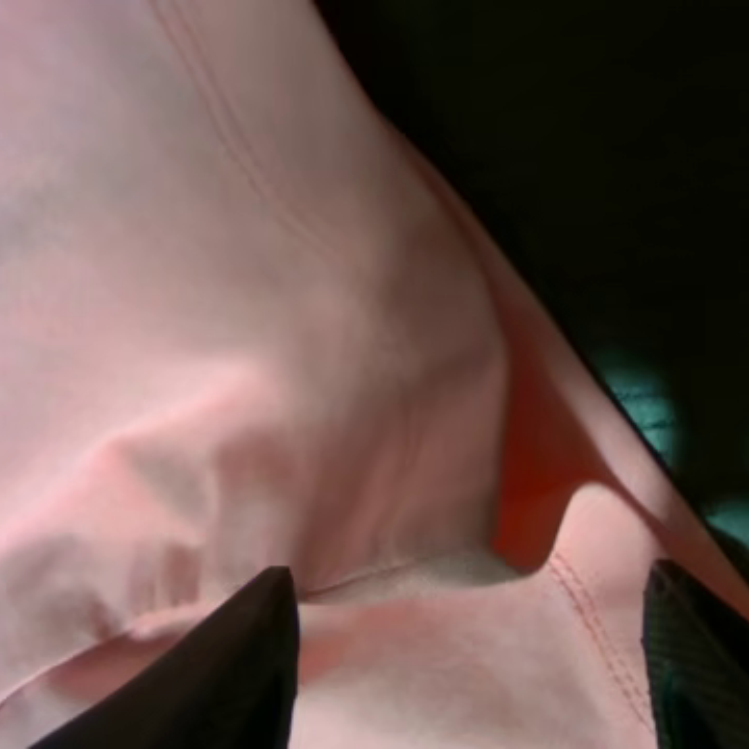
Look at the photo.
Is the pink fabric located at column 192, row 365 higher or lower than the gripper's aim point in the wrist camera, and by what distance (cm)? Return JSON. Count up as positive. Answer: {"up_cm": 3.0}
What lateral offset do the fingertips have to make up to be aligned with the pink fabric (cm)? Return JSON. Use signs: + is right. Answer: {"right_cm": -4.1}
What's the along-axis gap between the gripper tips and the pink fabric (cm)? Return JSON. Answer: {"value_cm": 2.1}
